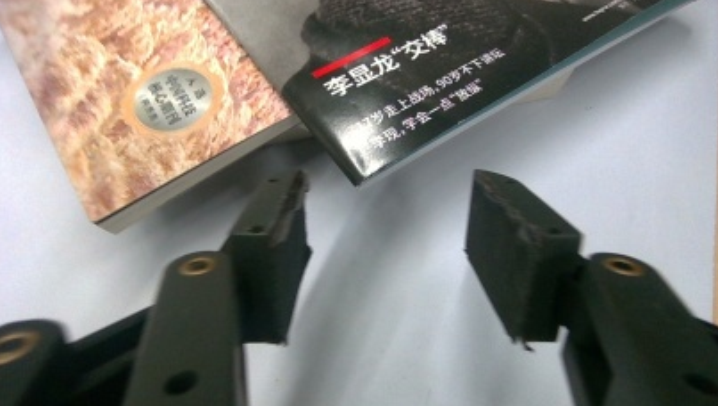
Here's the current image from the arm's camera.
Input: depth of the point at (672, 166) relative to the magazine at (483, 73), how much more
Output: 49 mm.
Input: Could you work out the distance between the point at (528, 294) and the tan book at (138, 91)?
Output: roughly 125 mm
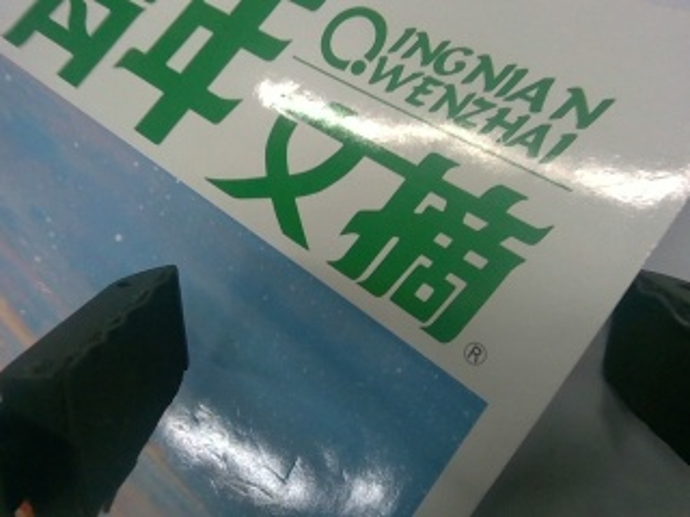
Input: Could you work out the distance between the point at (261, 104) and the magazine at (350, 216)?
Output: roughly 36 mm
